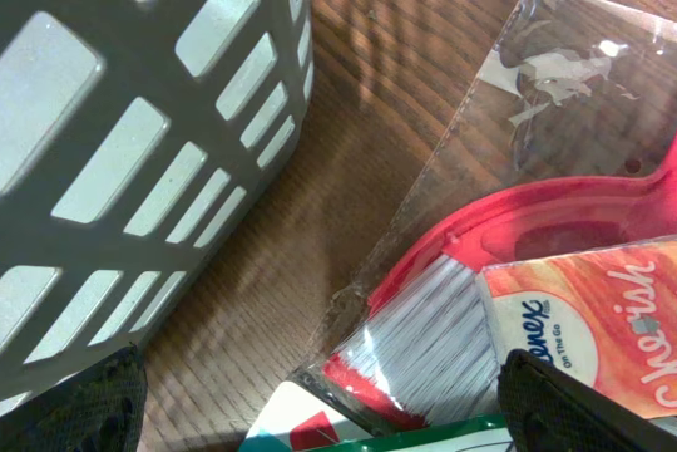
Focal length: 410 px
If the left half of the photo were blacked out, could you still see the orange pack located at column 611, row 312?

Yes

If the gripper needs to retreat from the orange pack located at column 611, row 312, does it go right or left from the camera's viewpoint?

Left

